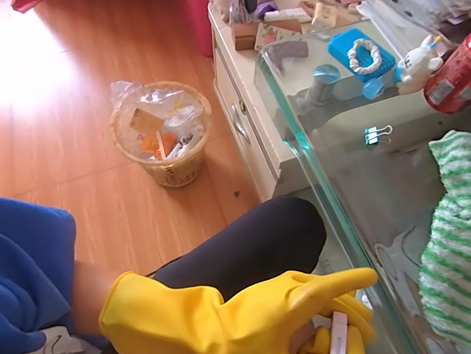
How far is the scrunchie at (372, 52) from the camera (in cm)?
45.2
